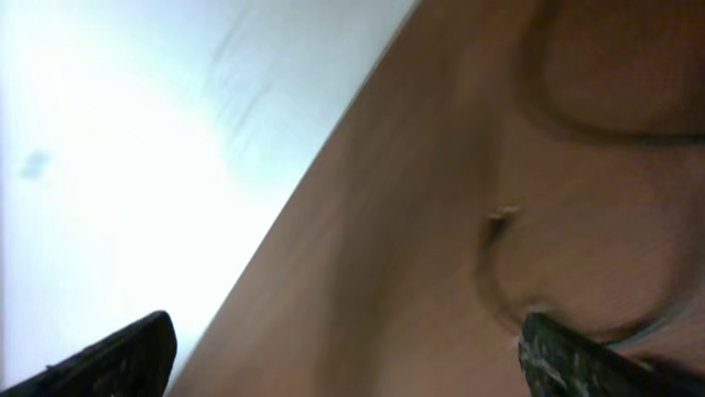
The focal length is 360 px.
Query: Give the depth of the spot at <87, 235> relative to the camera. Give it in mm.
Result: ~503 mm
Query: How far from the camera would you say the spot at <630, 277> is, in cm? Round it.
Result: ~25 cm
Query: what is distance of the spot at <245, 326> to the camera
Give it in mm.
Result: ~698 mm
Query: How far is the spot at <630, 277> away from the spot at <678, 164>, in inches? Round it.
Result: ~3 in
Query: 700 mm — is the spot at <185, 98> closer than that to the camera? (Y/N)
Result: Y
